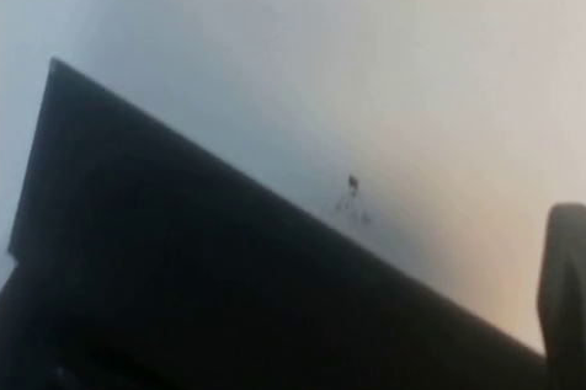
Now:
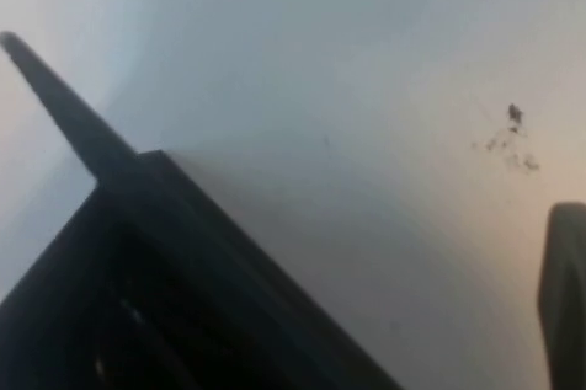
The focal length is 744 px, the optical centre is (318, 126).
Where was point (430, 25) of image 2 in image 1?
[288, 121]
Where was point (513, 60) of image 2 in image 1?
[349, 144]
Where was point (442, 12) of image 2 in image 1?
[297, 112]
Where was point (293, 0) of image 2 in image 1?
[184, 107]
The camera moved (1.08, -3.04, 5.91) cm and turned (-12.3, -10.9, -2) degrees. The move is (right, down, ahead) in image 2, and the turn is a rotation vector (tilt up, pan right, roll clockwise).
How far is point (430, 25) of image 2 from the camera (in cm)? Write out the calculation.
Match in image 1: (288, 121)
Lens distortion: small
Without the rotation = (288, 121) rotated by (12.3, 10.9, 2) degrees = (435, -41)
Disparity in y = -41 - 25 = -66 px
Pixels from centre = -41 - 126 = -167 px
Depth = (focal length * move down - pixels from centre * move ahead) / disparity = (744 * (-3.04) - (-167) * 5.91) / (-66) = (-2261.76 - (-986.97)) / (-66) = -1274.79 / (-66) = 19.3 cm
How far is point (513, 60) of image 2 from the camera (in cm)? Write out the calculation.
Match in image 1: (349, 144)
Lens distortion: small
Without the rotation = (349, 144) rotated by (12.3, 10.9, 2) degrees = (498, -16)
Disparity in y = -16 - 60 = -76 px
Pixels from centre = -16 - 126 = -142 px
Depth = (focal length * move down - pixels from centre * move ahead) / disparity = (744 * (-3.04) - (-142) * 5.91) / (-76) = (-2261.76 - (-839.22)) / (-76) = -1422.54 / (-76) = 18.7 cm
